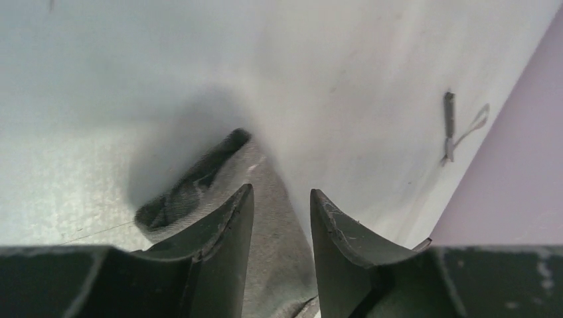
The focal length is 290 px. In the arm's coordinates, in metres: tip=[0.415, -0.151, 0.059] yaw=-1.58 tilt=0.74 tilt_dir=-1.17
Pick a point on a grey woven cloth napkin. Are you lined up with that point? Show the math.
Grey woven cloth napkin: pixel (280, 289)
Where the gripper would land, going straight down: (229, 154)
Gap right in the image ≈ 0.024 m
Gap up in the image ≈ -0.157 m
Image right, in the arm's axes = (cos(yaw), sin(yaw)) = (cos(-1.58), sin(-1.58)) = (-0.009, -1.000)
Image up, in the arm's axes = (-sin(yaw), cos(yaw)) = (1.000, -0.009)
Move = gap right × image right + gap up × image up = 0.024 × (-0.009, -1.000) + (-0.157) × (1.000, -0.009) = (-0.157, -0.023) m
New position = tip + move = (0.415, -0.151) + (-0.157, -0.023) = (0.258, -0.174) m
Distance to move = √((-0.157)² + (-0.023)²) = 0.159 m
Lined up (within 0.02 m)? 0.159 ≥ 0.02, so no
